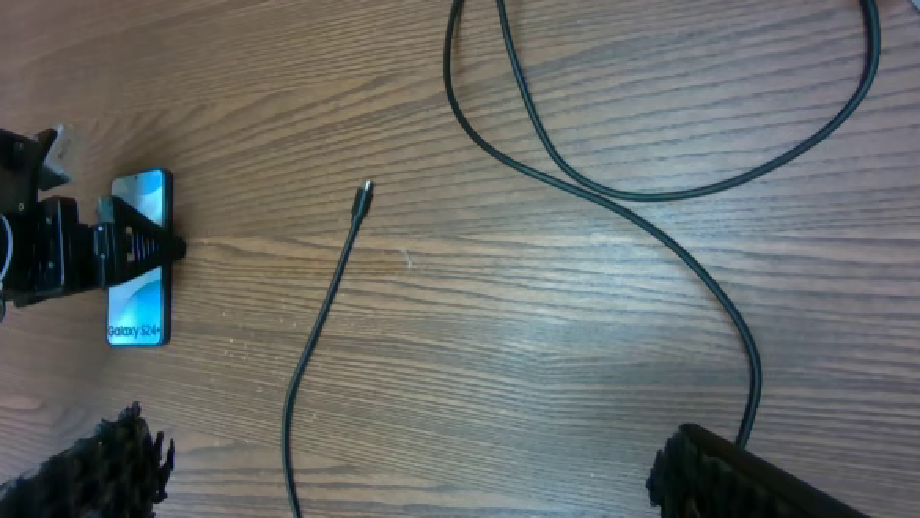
the phone side-to-side offset from the jaws	24.9 centimetres left
forward fingertip travel left to the phone	31.9 centimetres
